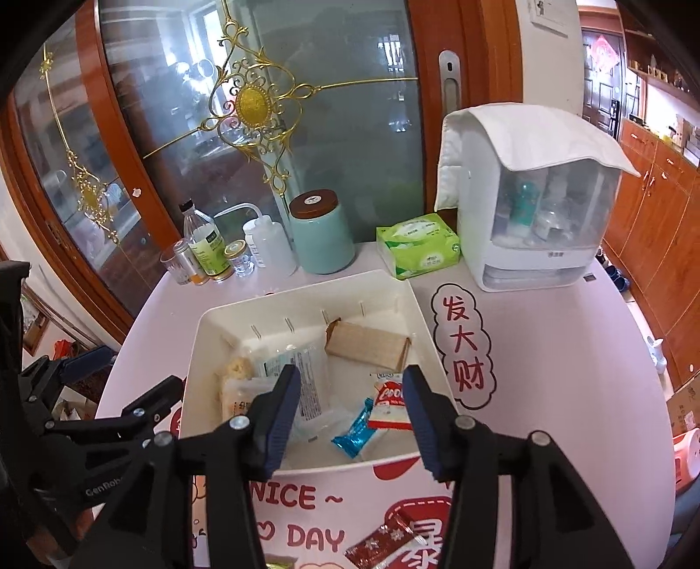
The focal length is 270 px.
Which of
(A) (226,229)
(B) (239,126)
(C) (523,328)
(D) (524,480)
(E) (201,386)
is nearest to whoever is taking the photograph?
(D) (524,480)

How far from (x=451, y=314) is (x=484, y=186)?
0.660 feet

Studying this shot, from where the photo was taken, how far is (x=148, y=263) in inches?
48.35

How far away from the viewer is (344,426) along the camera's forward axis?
297mm

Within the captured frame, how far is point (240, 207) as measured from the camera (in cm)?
52.0

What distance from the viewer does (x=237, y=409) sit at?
10.89 inches

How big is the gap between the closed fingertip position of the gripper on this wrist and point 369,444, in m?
0.211

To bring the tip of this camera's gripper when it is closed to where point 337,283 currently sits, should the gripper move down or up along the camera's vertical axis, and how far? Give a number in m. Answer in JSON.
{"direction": "up", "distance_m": 0.061}

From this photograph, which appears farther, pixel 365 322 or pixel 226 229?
pixel 226 229

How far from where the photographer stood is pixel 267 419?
7.9 cm

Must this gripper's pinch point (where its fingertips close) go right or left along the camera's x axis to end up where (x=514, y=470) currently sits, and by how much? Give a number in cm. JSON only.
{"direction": "right", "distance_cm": 5.0}

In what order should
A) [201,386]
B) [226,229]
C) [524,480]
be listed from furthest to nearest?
[226,229] → [201,386] → [524,480]

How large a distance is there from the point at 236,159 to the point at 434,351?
19.36 inches

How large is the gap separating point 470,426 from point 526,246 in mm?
342

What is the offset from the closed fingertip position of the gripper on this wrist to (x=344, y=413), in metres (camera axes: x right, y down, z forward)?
(-0.009, 0.099, 0.175)

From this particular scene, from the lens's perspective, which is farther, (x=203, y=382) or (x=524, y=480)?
(x=203, y=382)

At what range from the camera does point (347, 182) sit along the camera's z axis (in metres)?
0.494

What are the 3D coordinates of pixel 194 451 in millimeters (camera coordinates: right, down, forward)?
(-47, 45, 62)

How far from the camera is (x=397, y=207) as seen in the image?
1.751ft

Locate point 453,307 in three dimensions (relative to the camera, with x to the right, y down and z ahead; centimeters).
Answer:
(16.5, 1.0, 40.7)

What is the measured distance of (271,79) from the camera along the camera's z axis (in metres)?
0.326

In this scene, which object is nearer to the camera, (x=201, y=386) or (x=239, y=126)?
(x=201, y=386)

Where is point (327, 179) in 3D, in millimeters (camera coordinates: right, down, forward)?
(-45, -240, 488)

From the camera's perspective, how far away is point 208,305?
0.509 m

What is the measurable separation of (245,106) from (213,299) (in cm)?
39.4

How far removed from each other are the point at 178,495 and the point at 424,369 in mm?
312

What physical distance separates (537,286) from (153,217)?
84.9cm
